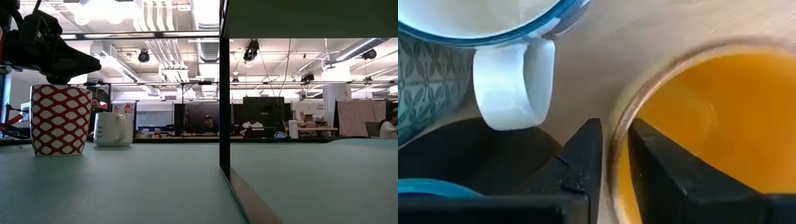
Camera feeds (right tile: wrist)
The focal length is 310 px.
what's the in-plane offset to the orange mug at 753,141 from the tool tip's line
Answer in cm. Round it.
Jog 7 cm right and 2 cm down.
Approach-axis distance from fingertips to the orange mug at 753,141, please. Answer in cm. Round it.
Close to 3 cm.
